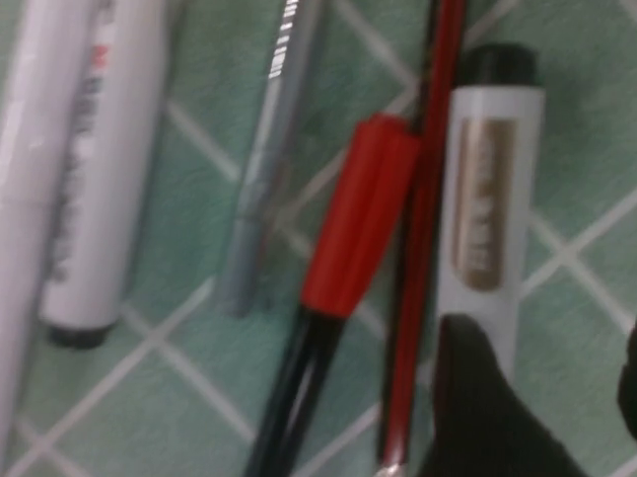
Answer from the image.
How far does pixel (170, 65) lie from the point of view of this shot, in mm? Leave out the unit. 134
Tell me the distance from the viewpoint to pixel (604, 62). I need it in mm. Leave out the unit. 129
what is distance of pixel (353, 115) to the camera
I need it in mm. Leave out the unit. 133
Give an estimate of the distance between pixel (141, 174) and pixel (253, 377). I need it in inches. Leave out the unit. 2.1
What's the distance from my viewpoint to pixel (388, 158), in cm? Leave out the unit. 12.4
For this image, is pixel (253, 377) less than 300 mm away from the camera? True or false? true
